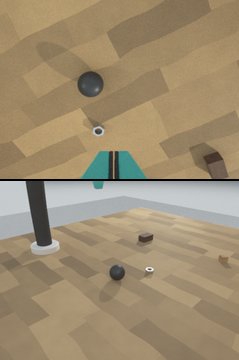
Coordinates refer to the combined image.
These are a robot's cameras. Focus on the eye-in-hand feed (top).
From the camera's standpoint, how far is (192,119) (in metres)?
0.36

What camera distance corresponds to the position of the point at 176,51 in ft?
1.01

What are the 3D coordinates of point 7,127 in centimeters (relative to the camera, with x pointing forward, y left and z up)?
(35.2, 19.9, -6.7)

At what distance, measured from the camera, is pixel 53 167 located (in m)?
0.39

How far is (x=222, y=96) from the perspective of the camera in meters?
0.34

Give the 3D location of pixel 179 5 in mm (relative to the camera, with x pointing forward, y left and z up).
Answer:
(281, -86, 118)

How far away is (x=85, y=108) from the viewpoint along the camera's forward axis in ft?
1.12

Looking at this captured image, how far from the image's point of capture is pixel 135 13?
283 millimetres

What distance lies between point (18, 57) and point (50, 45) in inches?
2.12

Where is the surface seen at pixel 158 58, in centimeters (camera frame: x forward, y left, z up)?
(31.1, -6.1, 4.9)

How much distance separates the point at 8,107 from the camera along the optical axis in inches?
13.23

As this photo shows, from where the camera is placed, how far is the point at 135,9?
0.923 feet

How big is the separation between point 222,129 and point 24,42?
1.205 feet

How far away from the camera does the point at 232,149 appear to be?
0.39m

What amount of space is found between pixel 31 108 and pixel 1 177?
6.97 inches
